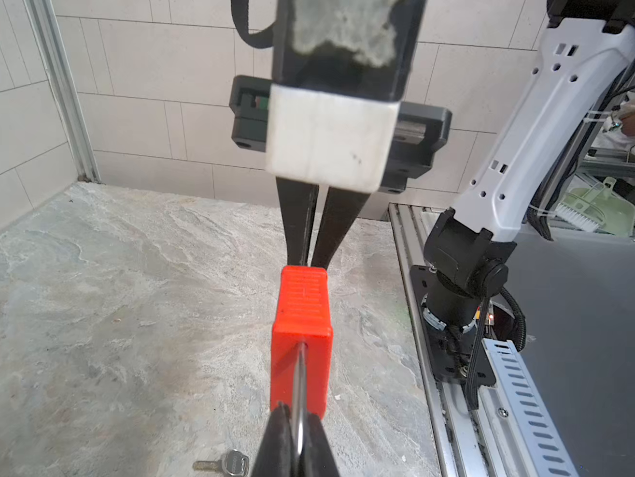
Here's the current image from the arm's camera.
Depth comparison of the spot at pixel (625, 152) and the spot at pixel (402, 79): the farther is the spot at pixel (625, 152).
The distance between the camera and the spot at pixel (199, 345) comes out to 405 millimeters.
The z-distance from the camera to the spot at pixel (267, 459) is 69 millimeters.
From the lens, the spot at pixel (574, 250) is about 669 millimeters away.
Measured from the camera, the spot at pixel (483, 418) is 379 millimeters away.
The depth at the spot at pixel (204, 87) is 648 millimeters.
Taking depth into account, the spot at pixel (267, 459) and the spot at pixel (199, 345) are 375 millimeters apart.
